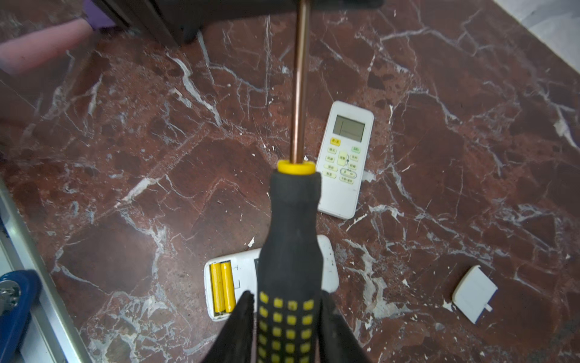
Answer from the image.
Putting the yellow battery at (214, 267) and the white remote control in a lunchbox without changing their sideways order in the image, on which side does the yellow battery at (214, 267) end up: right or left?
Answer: Left.
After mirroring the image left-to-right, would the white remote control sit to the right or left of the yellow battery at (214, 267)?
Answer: Left.
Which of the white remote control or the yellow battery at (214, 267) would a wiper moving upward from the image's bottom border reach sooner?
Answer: The yellow battery.
